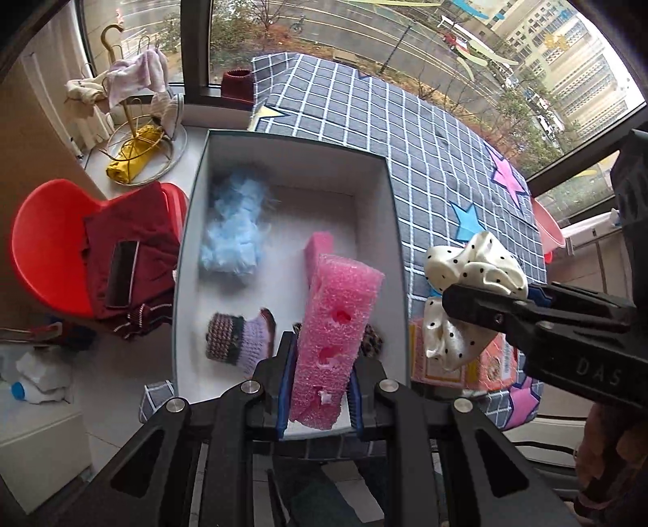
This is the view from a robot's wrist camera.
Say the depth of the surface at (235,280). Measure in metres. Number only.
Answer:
0.272
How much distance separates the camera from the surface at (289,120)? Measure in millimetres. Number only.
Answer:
350
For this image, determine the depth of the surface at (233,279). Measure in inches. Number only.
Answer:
10.7
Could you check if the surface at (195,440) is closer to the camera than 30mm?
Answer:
No
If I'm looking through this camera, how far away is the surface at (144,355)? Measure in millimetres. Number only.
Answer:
649
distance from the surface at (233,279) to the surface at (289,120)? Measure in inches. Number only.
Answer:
10.9
